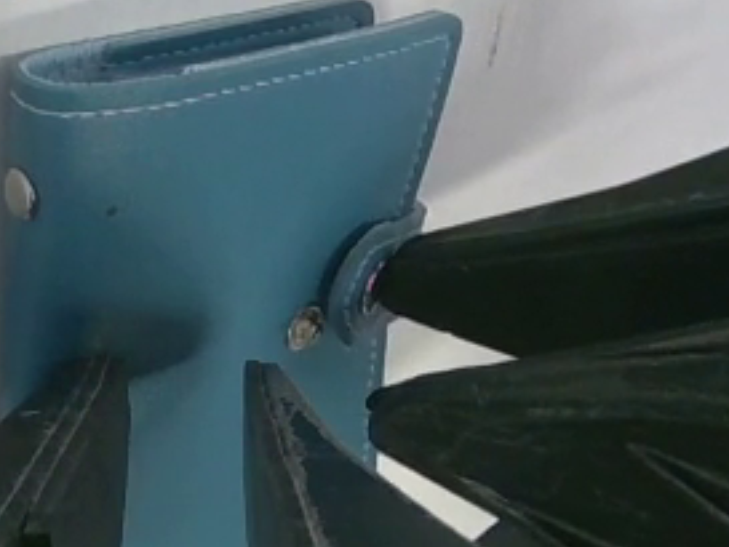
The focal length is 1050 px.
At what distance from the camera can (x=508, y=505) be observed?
0.168 meters

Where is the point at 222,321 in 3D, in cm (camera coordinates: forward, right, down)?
(16.6, -2.3, 0.8)

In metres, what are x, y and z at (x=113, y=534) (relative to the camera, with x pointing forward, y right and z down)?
(0.147, -0.036, 0.038)

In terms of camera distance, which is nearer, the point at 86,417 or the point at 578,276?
the point at 86,417

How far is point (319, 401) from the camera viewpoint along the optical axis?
0.198m

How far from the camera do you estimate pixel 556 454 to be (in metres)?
0.160

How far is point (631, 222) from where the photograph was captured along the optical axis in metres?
0.176

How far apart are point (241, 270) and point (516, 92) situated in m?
0.103

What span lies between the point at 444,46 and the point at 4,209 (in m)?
0.077

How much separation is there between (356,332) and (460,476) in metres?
0.033

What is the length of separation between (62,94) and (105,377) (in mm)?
36

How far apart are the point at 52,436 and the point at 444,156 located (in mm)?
139

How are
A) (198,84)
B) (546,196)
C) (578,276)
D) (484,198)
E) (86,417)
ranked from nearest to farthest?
(86,417) < (198,84) < (578,276) < (484,198) < (546,196)

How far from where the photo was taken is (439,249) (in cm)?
18.5

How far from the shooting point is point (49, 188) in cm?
13.1

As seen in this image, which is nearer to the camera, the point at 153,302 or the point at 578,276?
the point at 153,302

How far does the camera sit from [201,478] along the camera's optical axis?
0.182 metres

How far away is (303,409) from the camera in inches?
4.56

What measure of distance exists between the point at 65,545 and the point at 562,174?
8.13 inches

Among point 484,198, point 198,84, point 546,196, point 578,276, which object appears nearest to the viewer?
point 198,84

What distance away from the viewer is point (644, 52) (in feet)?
0.953

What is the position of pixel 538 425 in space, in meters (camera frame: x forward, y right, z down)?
(0.157, 0.024, 0.022)
